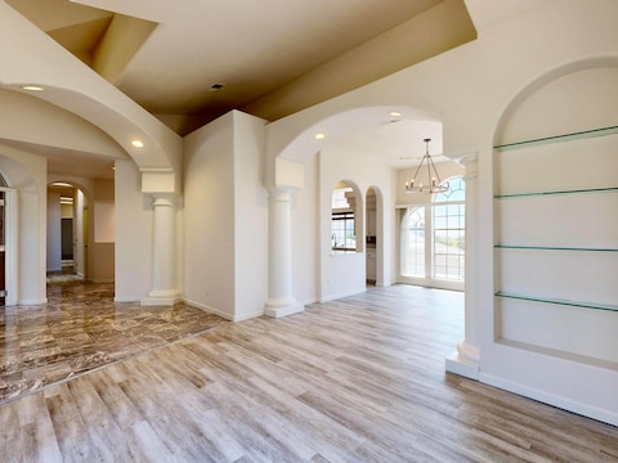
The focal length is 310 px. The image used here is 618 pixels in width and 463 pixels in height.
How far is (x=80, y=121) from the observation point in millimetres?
5116

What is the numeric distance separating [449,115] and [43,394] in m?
4.08

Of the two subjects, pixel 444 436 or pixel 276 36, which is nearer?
pixel 444 436

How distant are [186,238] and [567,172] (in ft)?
17.6

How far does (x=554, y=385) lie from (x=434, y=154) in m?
5.26

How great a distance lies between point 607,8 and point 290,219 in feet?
13.4

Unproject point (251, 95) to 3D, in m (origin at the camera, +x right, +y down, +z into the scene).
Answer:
(-0.97, -2.35, 5.40)

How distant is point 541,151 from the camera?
2339 millimetres

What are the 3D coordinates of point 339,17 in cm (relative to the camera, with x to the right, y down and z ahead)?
(34, -232, 333)

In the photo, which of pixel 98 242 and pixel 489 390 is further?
pixel 98 242

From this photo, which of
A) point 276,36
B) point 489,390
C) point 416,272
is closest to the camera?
point 489,390

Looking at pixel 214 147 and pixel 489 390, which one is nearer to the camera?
pixel 489 390

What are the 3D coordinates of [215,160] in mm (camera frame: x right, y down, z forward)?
(-1429, -1108, 4856)

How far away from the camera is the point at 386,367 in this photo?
114 inches

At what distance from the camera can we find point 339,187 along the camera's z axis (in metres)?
8.65

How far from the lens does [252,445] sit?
190 centimetres

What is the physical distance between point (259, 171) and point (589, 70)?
3.83 metres

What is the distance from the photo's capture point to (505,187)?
8.22ft

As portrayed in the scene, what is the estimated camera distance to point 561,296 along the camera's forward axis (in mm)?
2249

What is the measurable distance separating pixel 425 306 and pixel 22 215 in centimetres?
721

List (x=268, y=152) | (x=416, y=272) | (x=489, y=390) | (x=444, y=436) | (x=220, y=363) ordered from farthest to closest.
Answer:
(x=416, y=272) → (x=268, y=152) → (x=220, y=363) → (x=489, y=390) → (x=444, y=436)

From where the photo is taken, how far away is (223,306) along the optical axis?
472cm

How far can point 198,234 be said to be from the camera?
17.3 ft
